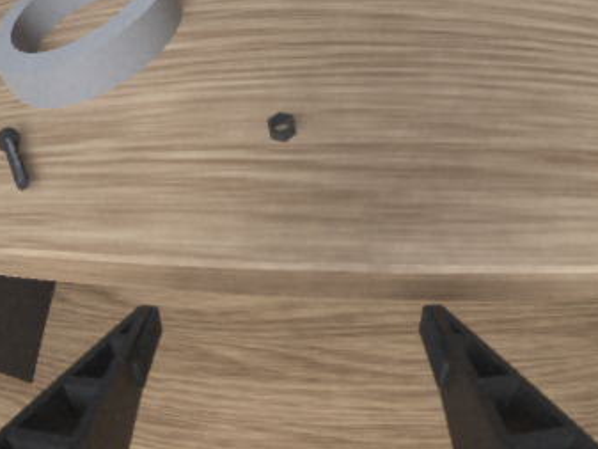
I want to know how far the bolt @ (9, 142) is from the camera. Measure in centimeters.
Approximately 18.1 cm

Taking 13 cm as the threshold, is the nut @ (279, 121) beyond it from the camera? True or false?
True

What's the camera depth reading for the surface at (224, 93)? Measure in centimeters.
Approximately 18.6 cm

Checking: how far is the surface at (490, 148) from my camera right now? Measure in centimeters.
Approximately 15.9 cm

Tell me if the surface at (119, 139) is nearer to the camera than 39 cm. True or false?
True

